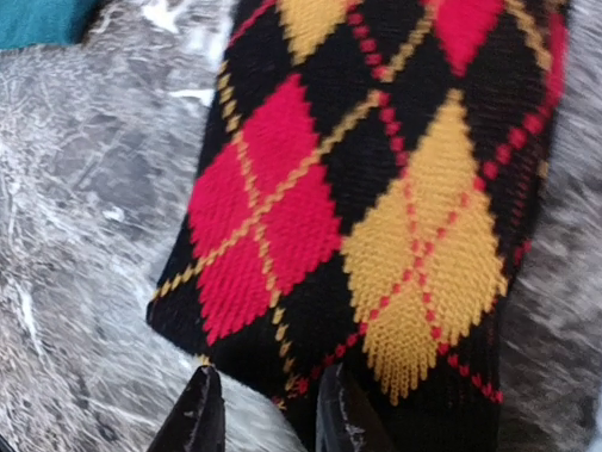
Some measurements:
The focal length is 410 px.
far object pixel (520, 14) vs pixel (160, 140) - Pixel (160, 140).
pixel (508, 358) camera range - 8.1 cm.
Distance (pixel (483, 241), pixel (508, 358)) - 2.8 cm.
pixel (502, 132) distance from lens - 7.8 cm.
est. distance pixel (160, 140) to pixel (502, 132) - 9.0 cm.
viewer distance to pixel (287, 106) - 9.4 cm.
